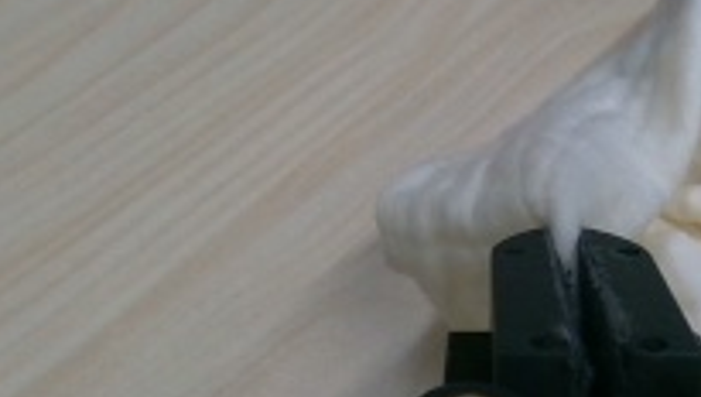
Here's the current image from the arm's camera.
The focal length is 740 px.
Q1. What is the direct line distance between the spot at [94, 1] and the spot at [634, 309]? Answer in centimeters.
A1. Roughly 19.6 centimeters.

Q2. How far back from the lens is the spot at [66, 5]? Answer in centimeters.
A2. Roughly 23.3 centimeters.

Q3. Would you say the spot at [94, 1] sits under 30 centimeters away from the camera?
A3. Yes.

